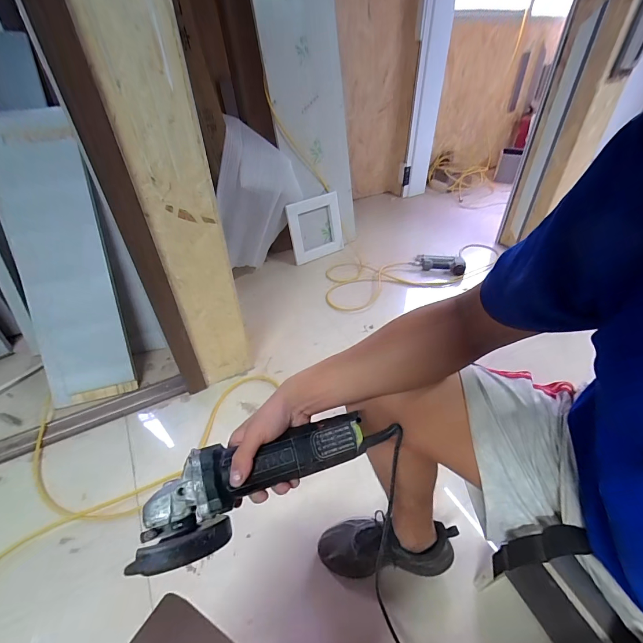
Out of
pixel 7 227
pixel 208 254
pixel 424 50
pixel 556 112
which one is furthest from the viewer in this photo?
pixel 424 50

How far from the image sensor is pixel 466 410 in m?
0.461

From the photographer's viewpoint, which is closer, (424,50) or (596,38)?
(596,38)

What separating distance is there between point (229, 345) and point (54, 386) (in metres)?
0.566

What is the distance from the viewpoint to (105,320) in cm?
112.5

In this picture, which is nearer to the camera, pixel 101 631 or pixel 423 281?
pixel 101 631

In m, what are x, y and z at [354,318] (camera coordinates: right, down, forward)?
(0.142, -0.014, 1.470)

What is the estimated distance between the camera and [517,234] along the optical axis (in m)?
1.832

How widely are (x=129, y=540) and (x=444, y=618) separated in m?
0.711

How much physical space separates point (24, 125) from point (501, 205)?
2.574 metres

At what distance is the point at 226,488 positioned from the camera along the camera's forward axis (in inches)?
15.00

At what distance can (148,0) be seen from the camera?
566 millimetres

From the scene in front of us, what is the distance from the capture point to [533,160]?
5.395 feet

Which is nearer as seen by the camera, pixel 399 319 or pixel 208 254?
pixel 399 319

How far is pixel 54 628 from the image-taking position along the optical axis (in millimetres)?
687

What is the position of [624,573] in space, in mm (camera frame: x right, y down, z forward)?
(266, 221, 304)

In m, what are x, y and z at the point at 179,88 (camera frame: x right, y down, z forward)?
(-0.281, -0.460, 0.682)

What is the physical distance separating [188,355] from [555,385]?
955 mm

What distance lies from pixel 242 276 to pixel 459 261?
106.9cm

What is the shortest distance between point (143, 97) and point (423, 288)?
1310 mm

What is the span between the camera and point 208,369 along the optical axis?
116.0cm

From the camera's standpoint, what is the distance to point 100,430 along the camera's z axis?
41.88 inches

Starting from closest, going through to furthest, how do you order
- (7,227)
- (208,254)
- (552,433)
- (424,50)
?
(552,433) → (208,254) → (7,227) → (424,50)
